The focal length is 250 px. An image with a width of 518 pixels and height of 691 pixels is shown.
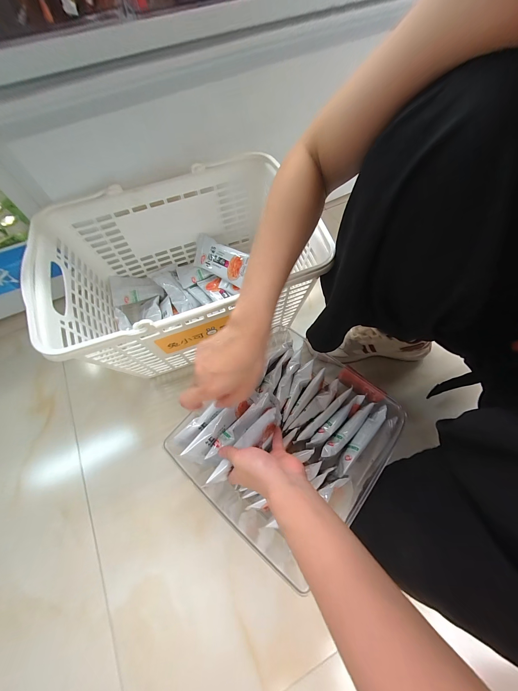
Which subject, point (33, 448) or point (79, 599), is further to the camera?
point (33, 448)

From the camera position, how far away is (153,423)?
50.9cm

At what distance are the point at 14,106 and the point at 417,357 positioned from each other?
785mm

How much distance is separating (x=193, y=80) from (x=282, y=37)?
157 mm

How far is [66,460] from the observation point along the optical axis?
490 millimetres

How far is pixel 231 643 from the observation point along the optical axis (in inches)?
14.33

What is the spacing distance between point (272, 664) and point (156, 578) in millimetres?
203

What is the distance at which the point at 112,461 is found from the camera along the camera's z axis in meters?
0.473

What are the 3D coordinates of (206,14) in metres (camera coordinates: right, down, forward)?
(-0.076, -0.479, 0.365)

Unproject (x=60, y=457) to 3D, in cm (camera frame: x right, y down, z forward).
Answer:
(-38.9, 22.0, 49.6)

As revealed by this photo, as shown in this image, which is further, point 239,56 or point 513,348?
point 239,56

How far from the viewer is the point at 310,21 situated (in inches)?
15.82

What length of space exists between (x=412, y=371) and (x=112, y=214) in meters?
0.675

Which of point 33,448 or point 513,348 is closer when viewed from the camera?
point 513,348

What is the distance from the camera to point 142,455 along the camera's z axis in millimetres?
481

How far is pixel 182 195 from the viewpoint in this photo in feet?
1.602

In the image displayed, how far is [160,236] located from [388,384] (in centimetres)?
58.1

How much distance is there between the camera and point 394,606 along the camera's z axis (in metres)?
0.180

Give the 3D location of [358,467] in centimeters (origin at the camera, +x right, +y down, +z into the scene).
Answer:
(16.0, 19.6, 40.5)

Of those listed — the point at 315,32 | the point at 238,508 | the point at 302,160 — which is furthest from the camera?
the point at 315,32

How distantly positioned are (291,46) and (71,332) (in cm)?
57.9

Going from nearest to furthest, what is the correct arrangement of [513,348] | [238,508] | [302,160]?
[302,160], [513,348], [238,508]

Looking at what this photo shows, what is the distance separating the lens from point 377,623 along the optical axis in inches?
6.70
